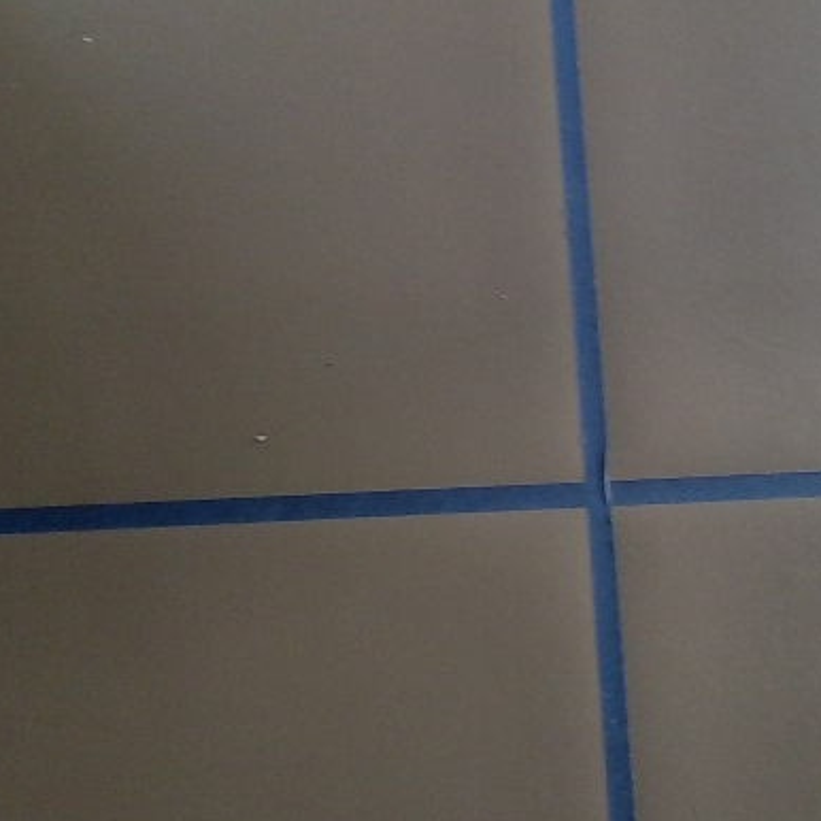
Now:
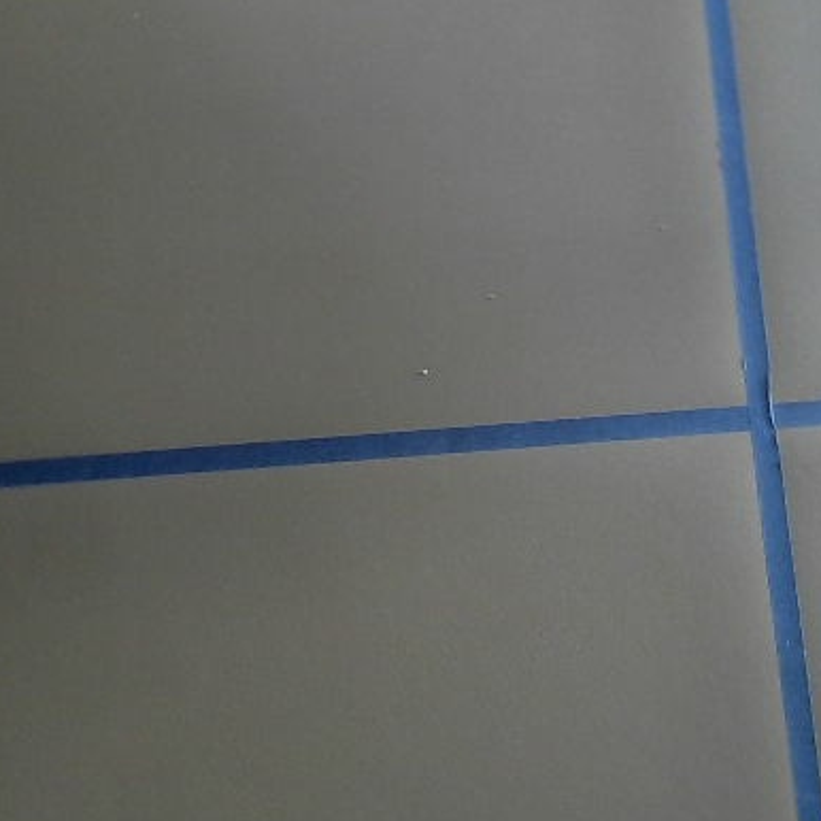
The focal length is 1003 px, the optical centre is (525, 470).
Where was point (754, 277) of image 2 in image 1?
[596, 352]
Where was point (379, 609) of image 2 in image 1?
[206, 676]
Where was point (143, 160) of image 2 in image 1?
out of view
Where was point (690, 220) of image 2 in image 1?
[535, 292]
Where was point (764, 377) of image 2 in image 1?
[601, 453]
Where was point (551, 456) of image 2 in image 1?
[385, 527]
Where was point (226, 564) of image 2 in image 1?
[54, 627]
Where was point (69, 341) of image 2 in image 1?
out of view
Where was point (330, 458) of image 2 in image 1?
[163, 523]
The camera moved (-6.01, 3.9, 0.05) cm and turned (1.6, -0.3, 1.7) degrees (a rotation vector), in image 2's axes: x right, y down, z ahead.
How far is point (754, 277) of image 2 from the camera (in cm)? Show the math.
Same point in image 1: (596, 352)
Lens distortion: small
Without the rotation = (596, 352) rotated by (-1.6, 0.3, -1.7) degrees = (598, 378)
Shift in x = 598 - 754 = -156 px
Pixels from centre = 598 - 525 = 73 px
Depth = (focal length × move right - pixels from centre × move ahead) / shift = (1003 × (-6.01) - 73 × 0.05) / (-156) = (-6028.03 - 3.65) / (-156) = -6031.68 / (-156) = 38.7 cm
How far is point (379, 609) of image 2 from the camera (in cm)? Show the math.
Same point in image 1: (206, 676)
Lens distortion: small
Without the rotation = (206, 676) rotated by (-1.6, 0.3, -1.7) degrees = (216, 714)
Shift in x = 216 - 379 = -163 px
Pixels from centre = 216 - 525 = -309 px
Depth = (focal length × move right - pixels from centre × move ahead) / shift = (1003 × (-6.01) - (-309) × 0.05) / (-163) = (-6028.03 - (-15.45)) / (-163) = -6012.58 / (-163) = 36.9 cm
